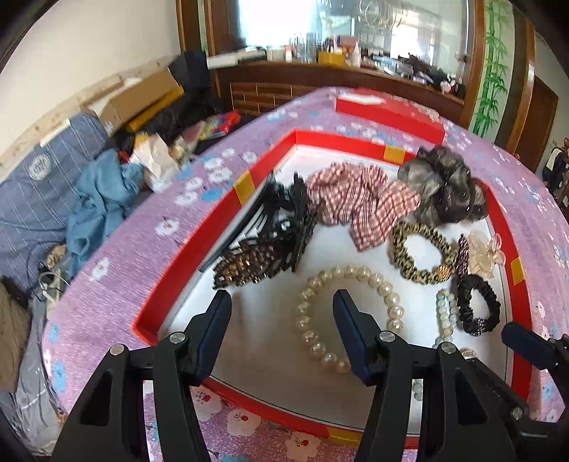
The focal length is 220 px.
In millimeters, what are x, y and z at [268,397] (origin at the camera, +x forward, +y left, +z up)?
(95, 8, -86)

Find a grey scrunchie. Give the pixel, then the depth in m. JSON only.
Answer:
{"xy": [445, 185], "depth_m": 0.145}

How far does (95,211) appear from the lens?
55.4 cm

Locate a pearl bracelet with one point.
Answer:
[385,288]

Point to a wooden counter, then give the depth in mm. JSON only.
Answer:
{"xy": [320, 75], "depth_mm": 670}

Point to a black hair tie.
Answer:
(478, 306)

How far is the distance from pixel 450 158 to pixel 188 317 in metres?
0.254

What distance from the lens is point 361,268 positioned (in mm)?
136

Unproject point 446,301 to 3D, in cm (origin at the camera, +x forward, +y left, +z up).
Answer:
(11.8, -11.6, -4.5)

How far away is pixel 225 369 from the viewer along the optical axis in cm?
10.6

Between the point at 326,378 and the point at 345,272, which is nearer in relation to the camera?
the point at 326,378

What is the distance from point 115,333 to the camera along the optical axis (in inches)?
4.36

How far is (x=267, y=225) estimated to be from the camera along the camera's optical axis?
0.443ft

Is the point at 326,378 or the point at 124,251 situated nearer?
the point at 326,378

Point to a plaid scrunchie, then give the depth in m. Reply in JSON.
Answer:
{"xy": [356, 199], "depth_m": 0.153}

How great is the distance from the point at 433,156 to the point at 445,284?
0.125 m

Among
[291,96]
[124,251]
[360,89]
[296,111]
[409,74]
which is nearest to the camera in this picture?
[124,251]

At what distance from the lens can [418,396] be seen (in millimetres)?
83

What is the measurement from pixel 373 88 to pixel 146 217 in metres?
0.833

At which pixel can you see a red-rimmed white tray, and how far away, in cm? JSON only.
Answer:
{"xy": [185, 270], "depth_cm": 13.2}

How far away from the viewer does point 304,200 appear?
142 millimetres

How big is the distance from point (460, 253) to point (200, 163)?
0.950 feet

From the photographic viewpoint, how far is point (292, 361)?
0.108m
